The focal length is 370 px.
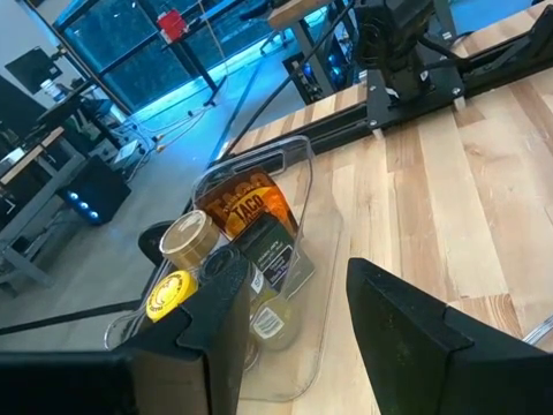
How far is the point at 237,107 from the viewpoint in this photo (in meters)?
3.928

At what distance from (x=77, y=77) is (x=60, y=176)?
128.8 centimetres

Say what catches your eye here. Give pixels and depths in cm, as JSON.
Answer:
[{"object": "taco packet", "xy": [243, 213], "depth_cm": 41.1}]

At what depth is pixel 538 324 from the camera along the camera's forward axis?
0.256m

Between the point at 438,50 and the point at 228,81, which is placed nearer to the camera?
the point at 438,50

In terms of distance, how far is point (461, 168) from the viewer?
401mm

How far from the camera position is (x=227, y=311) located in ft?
0.235

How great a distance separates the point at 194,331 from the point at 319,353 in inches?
11.48

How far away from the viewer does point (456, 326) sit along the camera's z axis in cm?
6.7

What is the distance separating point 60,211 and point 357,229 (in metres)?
3.945

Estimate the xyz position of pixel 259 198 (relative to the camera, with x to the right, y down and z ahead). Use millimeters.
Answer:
(-18, -9, 408)

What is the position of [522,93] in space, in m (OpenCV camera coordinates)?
(0.286, -0.132, 0.436)

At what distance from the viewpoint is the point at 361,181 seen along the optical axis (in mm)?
479

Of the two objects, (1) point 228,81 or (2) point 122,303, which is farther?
(1) point 228,81

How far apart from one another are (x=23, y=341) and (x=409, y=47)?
321.0 cm

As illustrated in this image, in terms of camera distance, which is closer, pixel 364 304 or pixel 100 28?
pixel 364 304

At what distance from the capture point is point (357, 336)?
0.097 m

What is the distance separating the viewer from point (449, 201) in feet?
1.239
